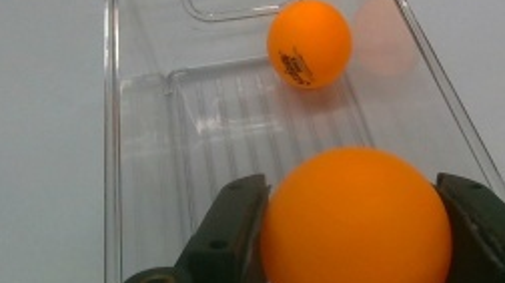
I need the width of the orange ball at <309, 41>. About 3.9 cm, judging by the image.
